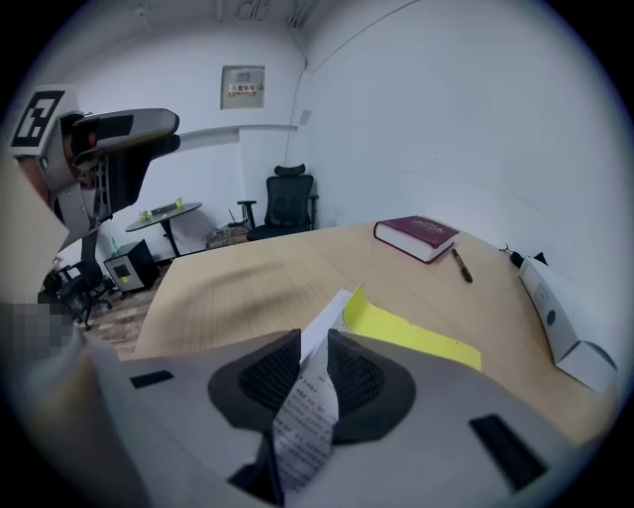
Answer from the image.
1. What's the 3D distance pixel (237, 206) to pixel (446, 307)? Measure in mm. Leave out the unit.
1953
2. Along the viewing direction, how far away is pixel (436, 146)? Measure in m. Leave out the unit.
0.486
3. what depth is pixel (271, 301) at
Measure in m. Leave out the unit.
0.186
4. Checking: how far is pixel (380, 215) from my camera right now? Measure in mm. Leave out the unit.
919
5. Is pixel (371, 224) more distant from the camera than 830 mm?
no
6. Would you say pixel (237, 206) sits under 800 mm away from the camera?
no
